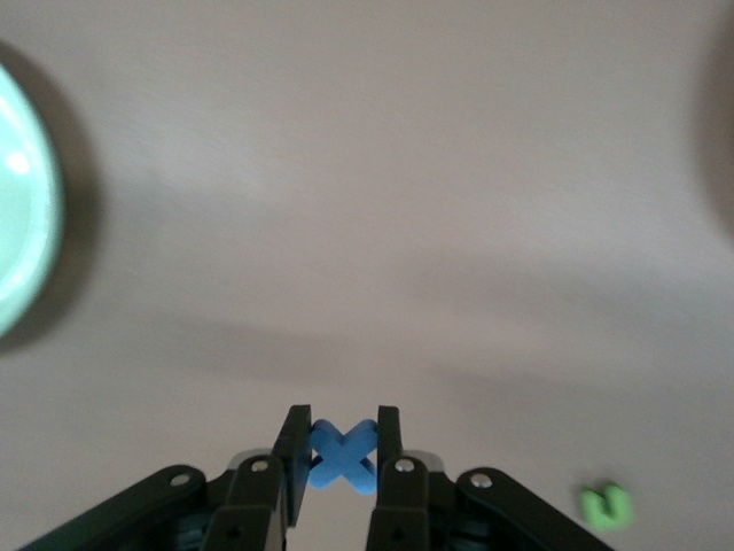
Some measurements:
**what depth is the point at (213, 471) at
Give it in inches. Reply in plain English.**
Looks like 10.9 in.

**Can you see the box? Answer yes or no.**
no

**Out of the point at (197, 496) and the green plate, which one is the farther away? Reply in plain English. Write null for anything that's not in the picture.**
The green plate, it's more distant.

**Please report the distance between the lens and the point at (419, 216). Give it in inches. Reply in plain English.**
The point at (419, 216) sits about 9.9 in away.

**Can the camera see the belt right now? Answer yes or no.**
no

